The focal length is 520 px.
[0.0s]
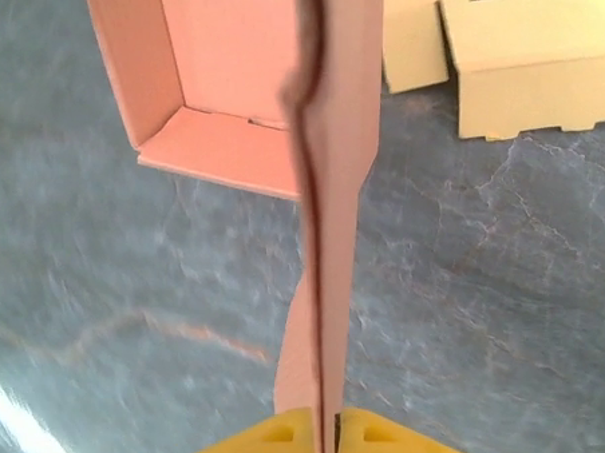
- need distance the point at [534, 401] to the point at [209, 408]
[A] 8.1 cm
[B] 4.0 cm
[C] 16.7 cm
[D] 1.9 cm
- [C]
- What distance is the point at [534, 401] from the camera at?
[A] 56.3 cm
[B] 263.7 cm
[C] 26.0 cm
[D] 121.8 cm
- [C]
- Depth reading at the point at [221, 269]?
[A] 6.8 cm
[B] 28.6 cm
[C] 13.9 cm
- [B]
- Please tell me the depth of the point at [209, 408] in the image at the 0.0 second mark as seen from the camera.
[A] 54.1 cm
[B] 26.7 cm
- [B]
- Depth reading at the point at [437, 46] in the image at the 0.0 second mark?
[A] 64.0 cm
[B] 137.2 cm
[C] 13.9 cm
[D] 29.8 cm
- [D]
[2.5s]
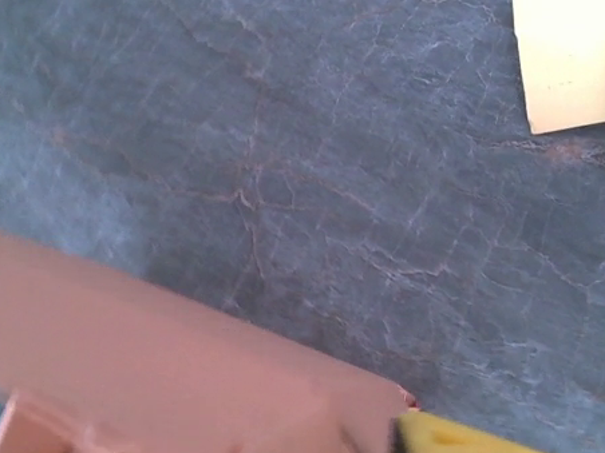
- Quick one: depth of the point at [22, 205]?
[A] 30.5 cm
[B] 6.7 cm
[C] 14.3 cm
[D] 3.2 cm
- [A]
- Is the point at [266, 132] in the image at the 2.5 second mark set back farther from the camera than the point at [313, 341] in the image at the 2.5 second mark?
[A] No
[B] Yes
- [B]
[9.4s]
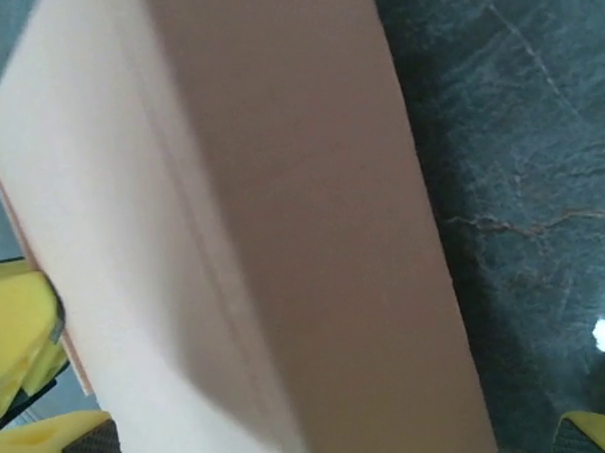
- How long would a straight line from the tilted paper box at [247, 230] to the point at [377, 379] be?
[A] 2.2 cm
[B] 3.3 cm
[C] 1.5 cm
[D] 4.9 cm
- [B]
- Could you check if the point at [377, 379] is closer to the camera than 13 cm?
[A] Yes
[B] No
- [A]
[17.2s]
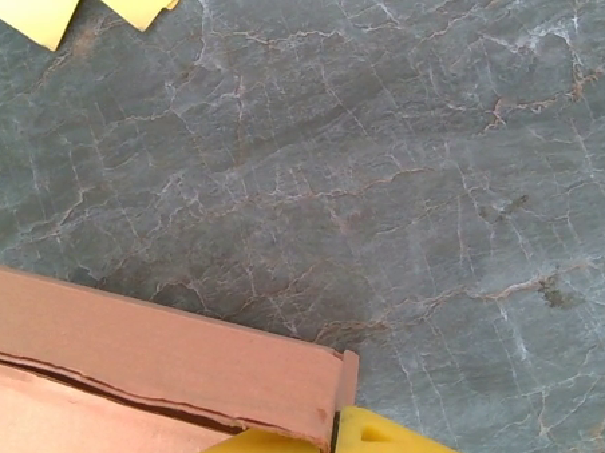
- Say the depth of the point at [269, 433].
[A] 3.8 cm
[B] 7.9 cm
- [B]
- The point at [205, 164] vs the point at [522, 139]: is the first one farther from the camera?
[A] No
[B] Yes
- [B]
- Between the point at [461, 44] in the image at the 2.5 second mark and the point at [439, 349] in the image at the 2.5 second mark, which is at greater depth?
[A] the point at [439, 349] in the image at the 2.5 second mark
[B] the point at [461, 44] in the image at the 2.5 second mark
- [B]
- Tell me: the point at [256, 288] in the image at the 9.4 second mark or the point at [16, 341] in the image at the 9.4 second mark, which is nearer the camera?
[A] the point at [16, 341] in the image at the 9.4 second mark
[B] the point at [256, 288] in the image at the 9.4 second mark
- [B]
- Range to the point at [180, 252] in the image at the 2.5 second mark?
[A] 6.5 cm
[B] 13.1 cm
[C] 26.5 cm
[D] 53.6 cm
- [C]
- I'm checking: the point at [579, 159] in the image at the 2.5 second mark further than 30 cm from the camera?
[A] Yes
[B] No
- [B]
